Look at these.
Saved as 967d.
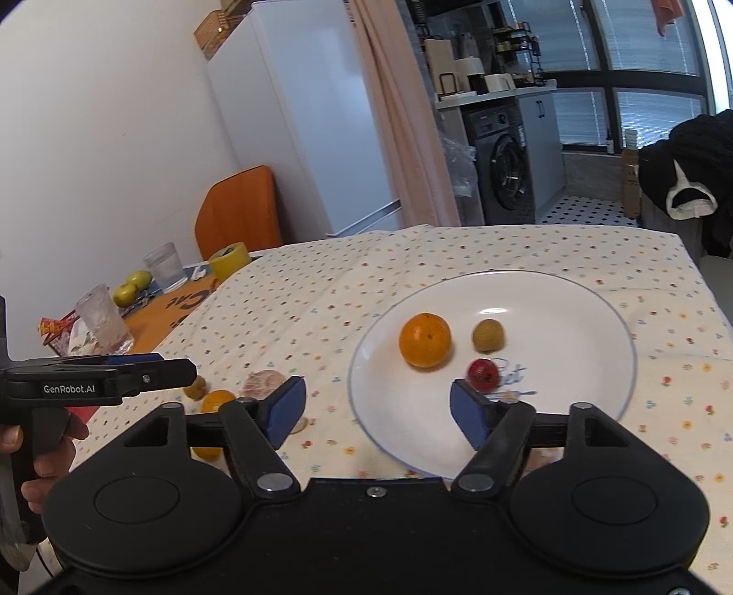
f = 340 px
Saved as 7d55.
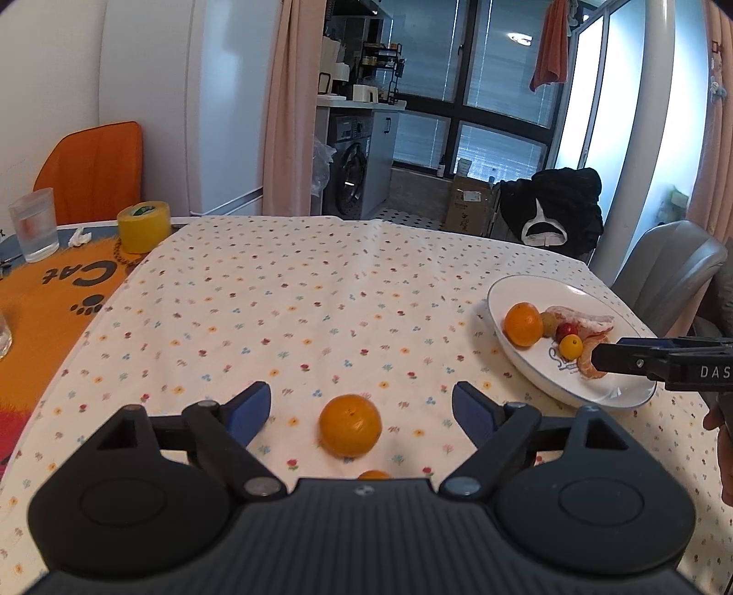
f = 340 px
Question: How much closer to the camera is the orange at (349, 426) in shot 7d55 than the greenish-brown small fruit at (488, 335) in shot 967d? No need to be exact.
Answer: 0.07 meters

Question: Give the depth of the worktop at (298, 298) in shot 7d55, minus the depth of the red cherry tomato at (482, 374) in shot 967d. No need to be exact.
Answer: 0.12 meters

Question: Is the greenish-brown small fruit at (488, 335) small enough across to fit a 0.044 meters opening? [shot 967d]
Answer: yes

